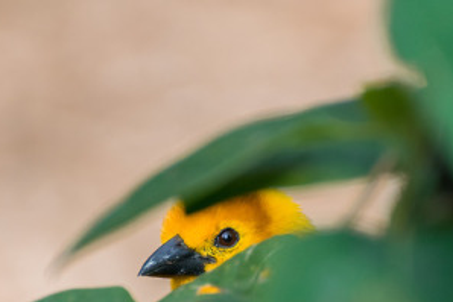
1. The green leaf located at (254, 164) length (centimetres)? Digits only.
6.6
